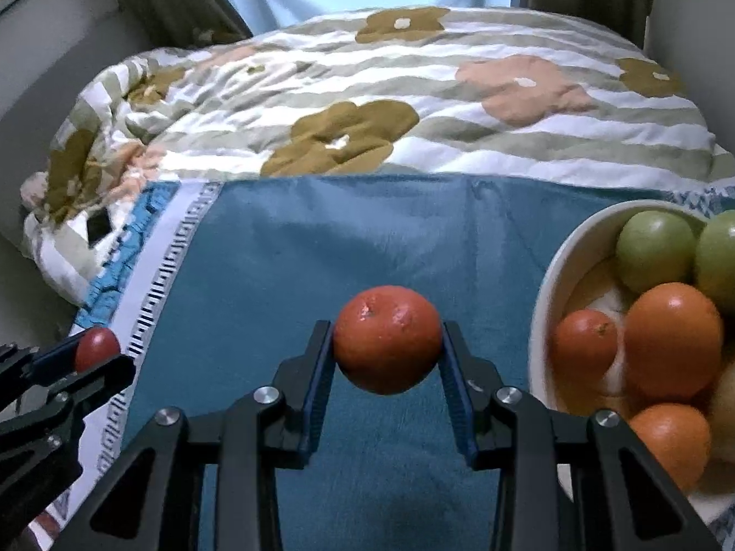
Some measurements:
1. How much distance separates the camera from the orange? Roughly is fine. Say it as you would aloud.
Nine centimetres
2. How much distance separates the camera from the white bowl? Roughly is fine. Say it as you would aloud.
Fourteen centimetres
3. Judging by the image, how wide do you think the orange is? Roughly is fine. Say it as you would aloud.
Three centimetres
